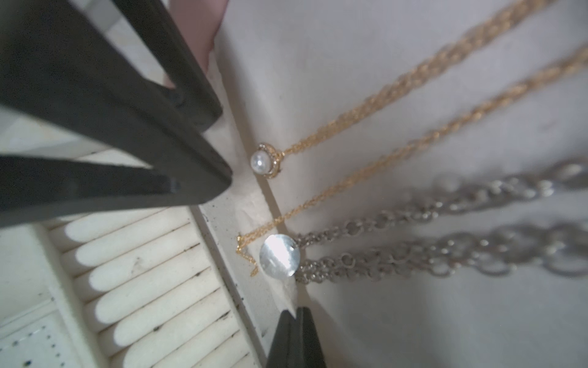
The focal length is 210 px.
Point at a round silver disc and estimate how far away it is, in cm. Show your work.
Pixel: (278, 254)
Edges: (259, 256), (300, 256)
Size in the image = 300 - 259 = 41 px
Actual size ≈ 1.8 cm
Distance = focal length * actual size / size in the image = 210 * 1.8 / 41 = 9.2 cm
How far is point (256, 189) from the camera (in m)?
0.10
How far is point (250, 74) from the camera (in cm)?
8.4
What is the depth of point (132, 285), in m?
0.11
